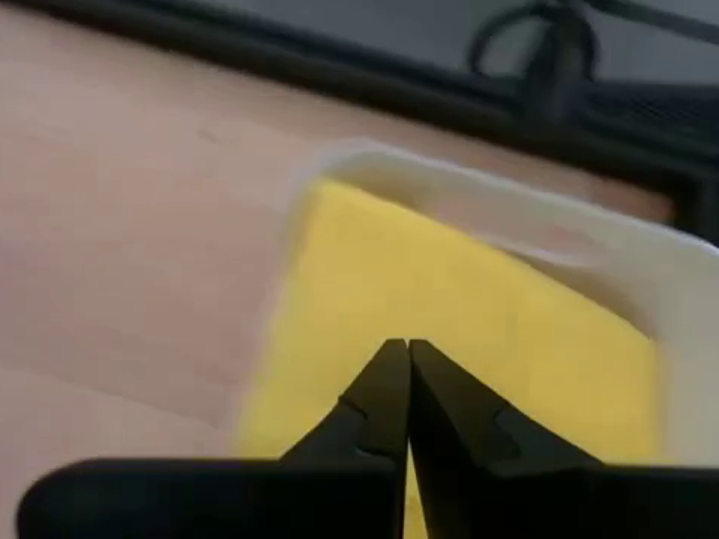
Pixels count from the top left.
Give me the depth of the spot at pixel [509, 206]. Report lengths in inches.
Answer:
The depth is 5.7 inches.
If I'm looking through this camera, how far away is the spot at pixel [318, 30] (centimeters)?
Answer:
The depth is 23.0 centimeters.
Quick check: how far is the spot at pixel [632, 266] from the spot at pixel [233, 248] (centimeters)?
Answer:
I'd say 15.2 centimeters.
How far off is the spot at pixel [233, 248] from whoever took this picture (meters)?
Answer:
About 0.211 meters.
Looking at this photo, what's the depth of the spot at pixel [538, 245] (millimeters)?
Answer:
152 millimeters, roughly.
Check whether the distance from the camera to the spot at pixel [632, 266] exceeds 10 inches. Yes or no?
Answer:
No
